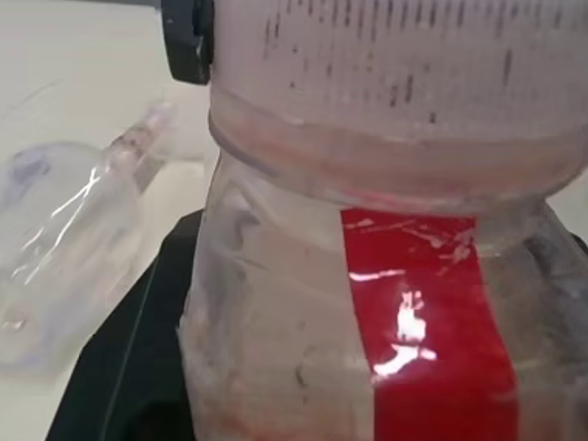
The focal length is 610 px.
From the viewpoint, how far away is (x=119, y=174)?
12.27 inches

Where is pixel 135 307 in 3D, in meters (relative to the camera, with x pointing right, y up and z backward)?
(-0.018, -0.010, -0.070)

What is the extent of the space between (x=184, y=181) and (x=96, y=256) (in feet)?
0.23

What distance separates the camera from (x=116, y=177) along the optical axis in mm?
311

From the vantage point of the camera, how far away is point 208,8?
0.206 feet

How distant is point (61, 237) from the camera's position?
0.29 meters

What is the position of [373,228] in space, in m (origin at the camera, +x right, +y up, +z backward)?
(0.008, -0.001, -0.060)

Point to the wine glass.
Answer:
(25, 254)

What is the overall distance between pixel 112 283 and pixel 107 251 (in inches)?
0.83

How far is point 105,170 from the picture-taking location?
316mm

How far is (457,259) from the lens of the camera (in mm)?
60

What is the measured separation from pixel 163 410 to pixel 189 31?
38 mm

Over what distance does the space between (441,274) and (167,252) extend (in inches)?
1.26

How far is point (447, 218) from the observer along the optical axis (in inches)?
2.37

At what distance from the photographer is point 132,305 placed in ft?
0.23
